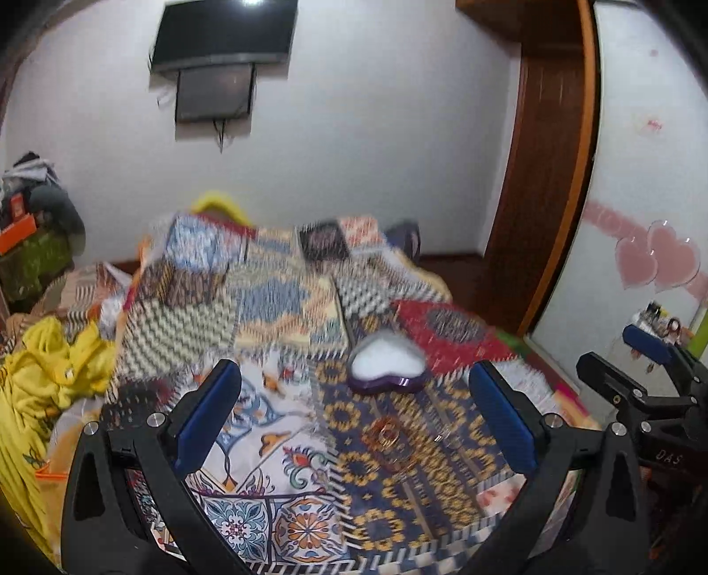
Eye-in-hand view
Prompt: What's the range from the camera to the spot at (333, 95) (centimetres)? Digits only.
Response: 122.6

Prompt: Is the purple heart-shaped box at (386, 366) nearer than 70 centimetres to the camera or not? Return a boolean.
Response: true

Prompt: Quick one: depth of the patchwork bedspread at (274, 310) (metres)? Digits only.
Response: 0.431

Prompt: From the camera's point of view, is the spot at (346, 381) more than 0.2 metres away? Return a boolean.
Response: true

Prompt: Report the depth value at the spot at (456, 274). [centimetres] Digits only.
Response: 204.9

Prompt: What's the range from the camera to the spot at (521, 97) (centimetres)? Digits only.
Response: 146.5

